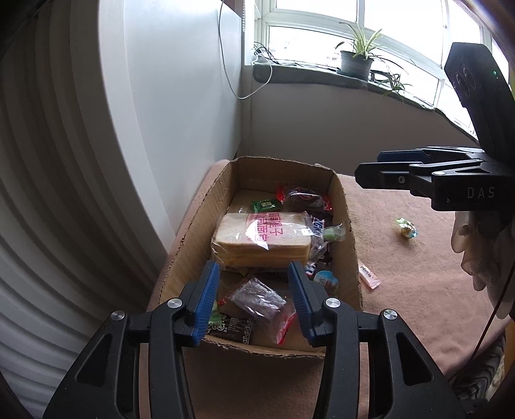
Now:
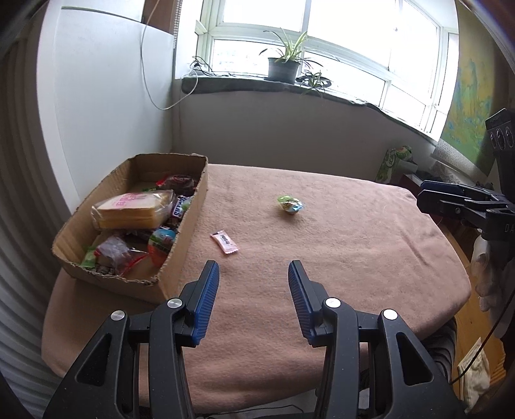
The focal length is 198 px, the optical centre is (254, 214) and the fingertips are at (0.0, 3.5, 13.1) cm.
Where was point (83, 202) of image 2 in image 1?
[188, 228]
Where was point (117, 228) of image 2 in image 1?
[251, 268]
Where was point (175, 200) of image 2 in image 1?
[312, 226]
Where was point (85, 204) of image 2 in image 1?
[191, 231]
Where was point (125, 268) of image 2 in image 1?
[283, 331]
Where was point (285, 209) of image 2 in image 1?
[404, 234]
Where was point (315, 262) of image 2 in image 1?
[431, 290]
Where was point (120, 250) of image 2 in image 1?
[274, 305]
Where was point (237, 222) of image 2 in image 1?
[369, 249]
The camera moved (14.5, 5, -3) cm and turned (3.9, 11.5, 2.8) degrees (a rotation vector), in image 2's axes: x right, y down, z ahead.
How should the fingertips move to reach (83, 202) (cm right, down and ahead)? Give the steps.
In image 1: (188, 228)
Lens distortion: too large to triangulate
Estimated depth ≈ 20.9 cm
Right of the camera ≈ -24.9 cm
Down from the camera ≈ -1.7 cm
From the fingertips = (right, down, depth) - fingertips = (-24.9, -1.7, 20.9) - (0.0, 3.5, 13.1) = (-24.9, -5.2, 7.8) cm
Between the fingers? no
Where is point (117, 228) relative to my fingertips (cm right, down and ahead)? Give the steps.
In image 1: (251, 268)
Lens distortion: too large to triangulate
Estimated depth ≈ 22.0 cm
Right of the camera ≈ -18.3 cm
Down from the camera ≈ 1.9 cm
From the fingertips = (right, down, depth) - fingertips = (-18.3, 1.9, 22.0) - (0.0, 3.5, 13.1) = (-18.3, -1.6, 8.9) cm
Between the fingers? no
